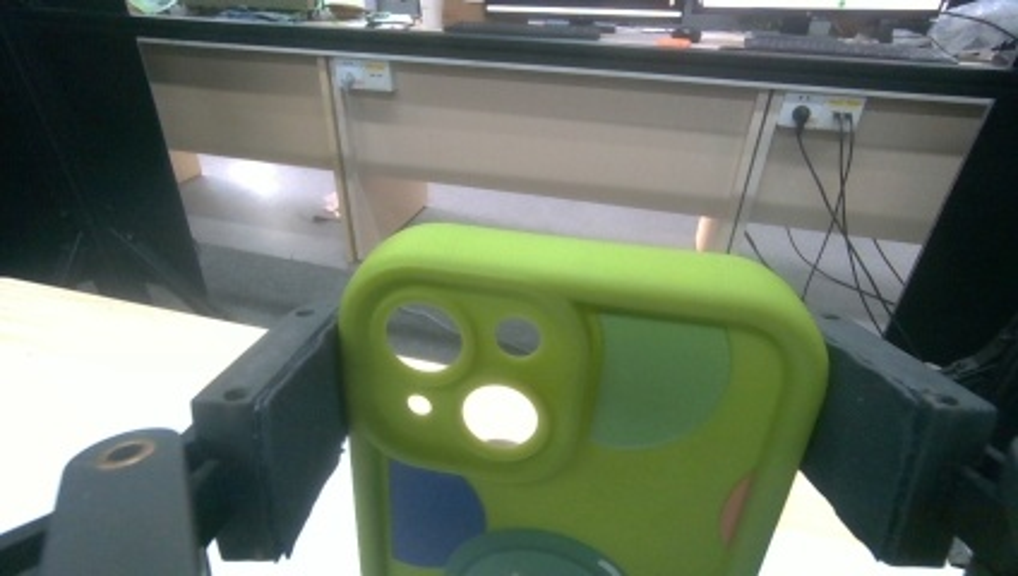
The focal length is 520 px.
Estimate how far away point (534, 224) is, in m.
2.162
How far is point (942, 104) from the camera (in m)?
1.170
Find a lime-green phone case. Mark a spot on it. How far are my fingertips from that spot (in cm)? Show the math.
Where the fingertips would meet: pixel (550, 319), depth ~ 11.2 cm
Lime-green phone case: pixel (651, 402), depth ~ 8.4 cm
Forward = object depth - fingertip depth = 8.4 - 11.2 = -2.8 cm
Right of the fingertips ~ 1.4 cm
Down from the fingertips ~ 1.2 cm
Distance = sqrt(forward**2 + right**2 + down**2) = sqrt((-2.8)**2 + 1.4**2 + 1.2**2) = 3.4 cm
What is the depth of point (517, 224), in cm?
215.5
